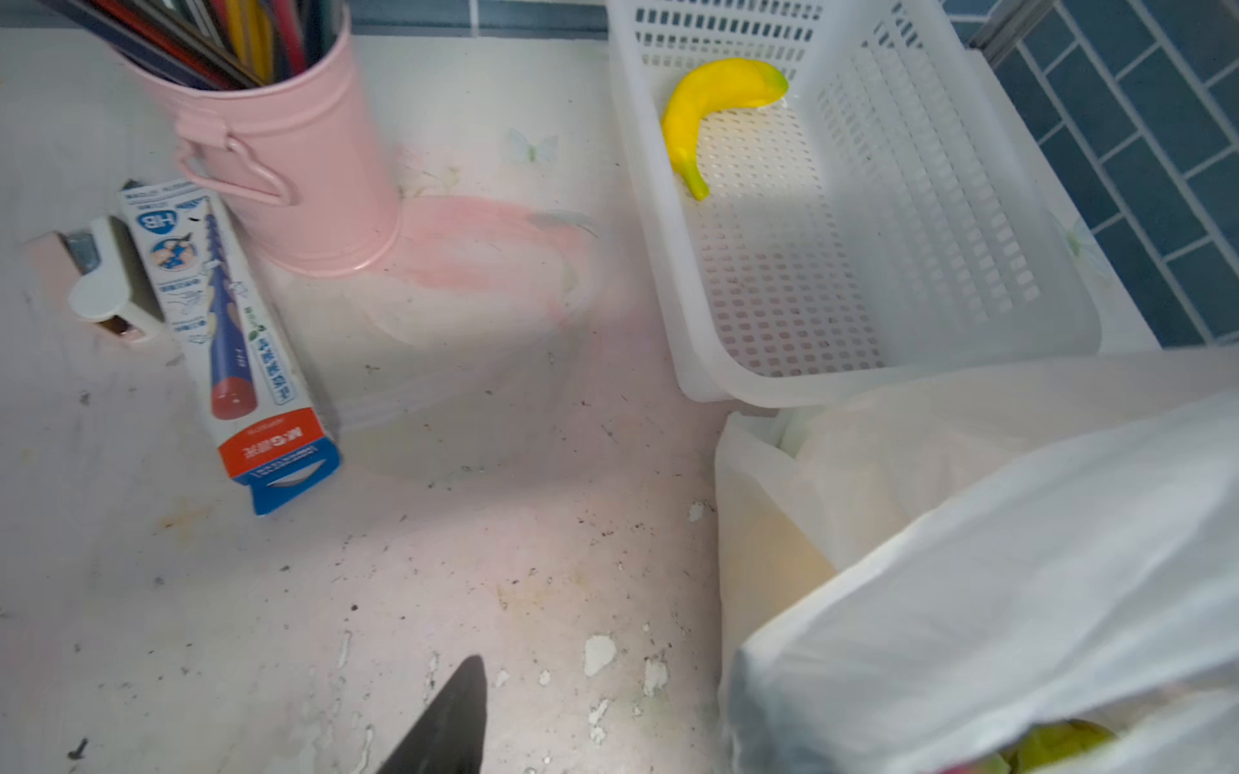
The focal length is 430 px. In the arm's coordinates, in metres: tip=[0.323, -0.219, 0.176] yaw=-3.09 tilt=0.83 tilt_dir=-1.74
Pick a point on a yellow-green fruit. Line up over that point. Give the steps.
Yellow-green fruit: at (725, 84)
Going straight down, the gripper lands at: (531, 620)
Offset right in the picture: about 0.137 m
Offset up in the picture: about 0.380 m
Picture right, in the arm's axes = (cos(yaw), sin(yaw)) = (cos(-3.09), sin(-3.09)) = (-0.999, -0.052)
Picture up, in the arm's axes = (-sin(yaw), cos(yaw)) = (0.052, -0.999)
Move = offset right * picture right + offset up * picture up = 0.137 * (-0.999, -0.052) + 0.380 * (0.052, -0.999) = (-0.117, -0.387) m
New position = tip + move = (0.323, -0.219) + (-0.117, -0.387) = (0.206, -0.606) m
Length of the move = sqrt((-0.117)^2 + (-0.387)^2) = 0.404 m
Already lined up (within 0.02 m)? 0.404 >= 0.02, so no
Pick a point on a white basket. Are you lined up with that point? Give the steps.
White basket: at (871, 259)
Going straight down, the gripper lands at: (531, 620)
Offset right in the picture: about 0.270 m
Offset up in the picture: about 0.256 m
Picture right, in the arm's axes = (cos(yaw), sin(yaw)) = (cos(-3.09), sin(-3.09)) = (-0.999, -0.052)
Picture up, in the arm's axes = (-sin(yaw), cos(yaw)) = (0.052, -0.999)
Move = offset right * picture right + offset up * picture up = 0.270 * (-0.999, -0.052) + 0.256 * (0.052, -0.999) = (-0.256, -0.270) m
New position = tip + move = (0.323, -0.219) + (-0.256, -0.270) = (0.067, -0.489) m
Length of the move = sqrt((-0.256)^2 + (-0.270)^2) = 0.372 m
Lined up (within 0.02 m)? 0.372 >= 0.02, so no
